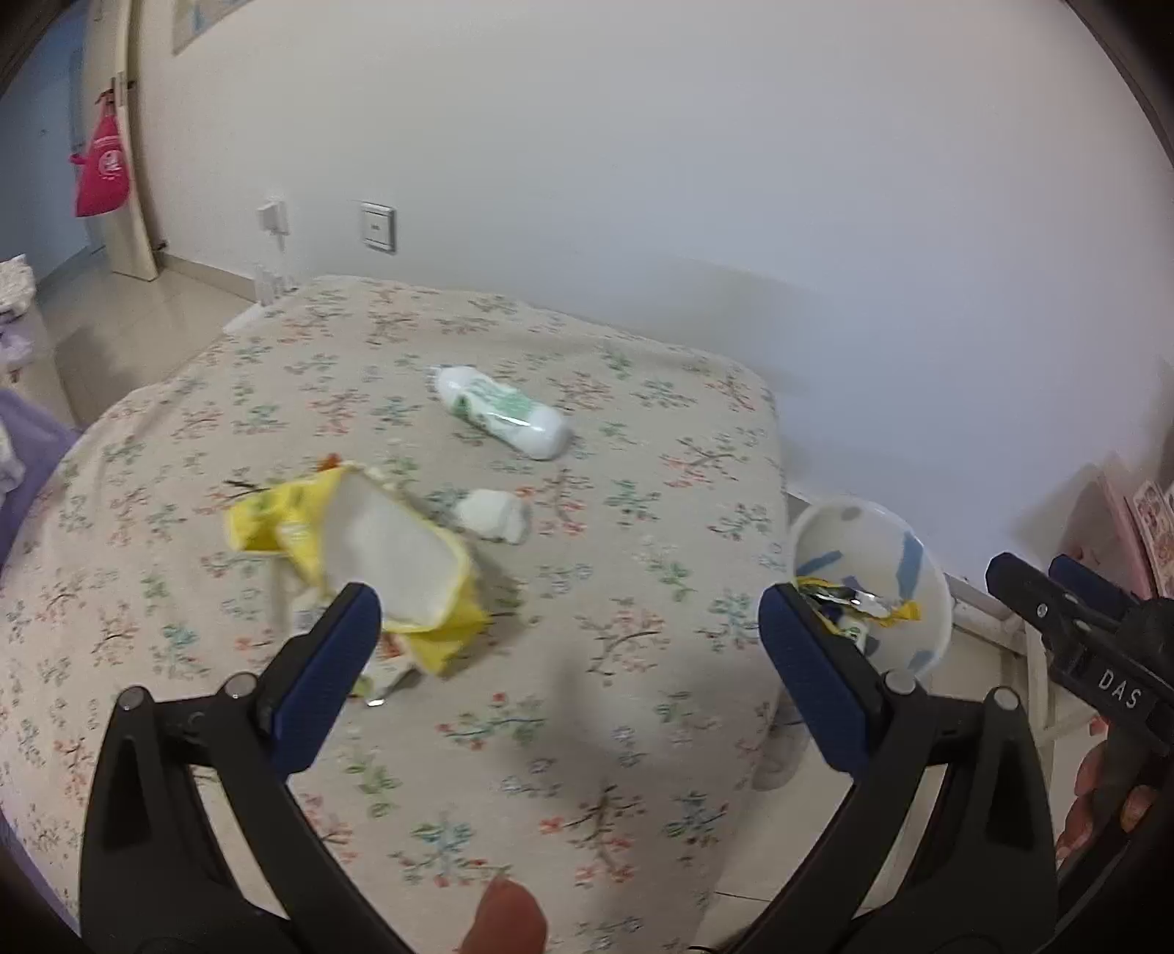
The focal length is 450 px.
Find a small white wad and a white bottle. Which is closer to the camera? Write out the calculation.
Small white wad: pixel (495, 514), depth ~ 27.3 cm
White bottle: pixel (502, 411), depth ~ 31.9 cm
Depths: 27.3 < 31.9
Closer: small white wad
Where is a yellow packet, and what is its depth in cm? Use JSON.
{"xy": [367, 558], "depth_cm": 17.8}
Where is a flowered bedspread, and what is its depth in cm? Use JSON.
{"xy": [624, 734], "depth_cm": 20.3}
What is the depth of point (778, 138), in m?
0.365
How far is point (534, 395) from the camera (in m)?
0.373
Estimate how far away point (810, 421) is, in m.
0.571
